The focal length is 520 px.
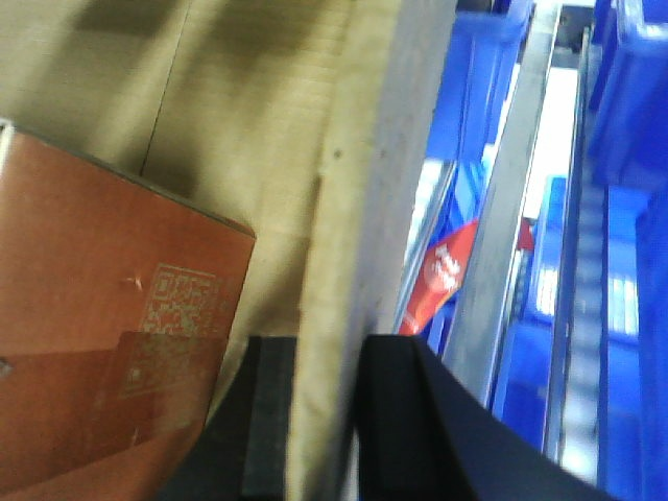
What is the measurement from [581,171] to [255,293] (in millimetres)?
447

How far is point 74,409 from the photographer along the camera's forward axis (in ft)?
0.59

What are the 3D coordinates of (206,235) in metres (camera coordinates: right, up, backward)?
(-0.057, -0.001, -0.230)

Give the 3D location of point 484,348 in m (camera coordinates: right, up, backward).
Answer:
(0.114, -0.088, -0.390)

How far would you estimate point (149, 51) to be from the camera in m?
0.29

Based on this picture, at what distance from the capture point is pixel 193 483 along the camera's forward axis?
69mm

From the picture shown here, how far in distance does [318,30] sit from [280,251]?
0.12m

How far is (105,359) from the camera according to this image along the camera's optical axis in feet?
0.63

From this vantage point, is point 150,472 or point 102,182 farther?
point 150,472

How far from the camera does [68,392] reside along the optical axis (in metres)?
0.17

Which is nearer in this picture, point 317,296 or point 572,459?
point 317,296

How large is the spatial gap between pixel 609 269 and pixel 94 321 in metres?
0.47

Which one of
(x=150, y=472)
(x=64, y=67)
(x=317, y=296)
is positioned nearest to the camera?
(x=317, y=296)

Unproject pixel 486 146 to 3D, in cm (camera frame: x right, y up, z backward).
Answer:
(17.8, 10.0, -60.3)

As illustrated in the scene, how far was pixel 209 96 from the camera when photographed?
279 millimetres

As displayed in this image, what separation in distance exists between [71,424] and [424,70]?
6.48 inches

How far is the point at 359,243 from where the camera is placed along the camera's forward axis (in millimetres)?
78

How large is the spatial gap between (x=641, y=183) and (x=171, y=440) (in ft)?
1.64

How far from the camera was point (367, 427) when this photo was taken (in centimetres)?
8.5

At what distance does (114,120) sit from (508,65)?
36.8 cm

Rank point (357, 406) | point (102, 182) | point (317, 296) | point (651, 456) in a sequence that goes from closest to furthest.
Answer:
1. point (317, 296)
2. point (357, 406)
3. point (102, 182)
4. point (651, 456)

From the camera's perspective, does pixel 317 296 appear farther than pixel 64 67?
No

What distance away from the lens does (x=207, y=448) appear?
0.08 metres
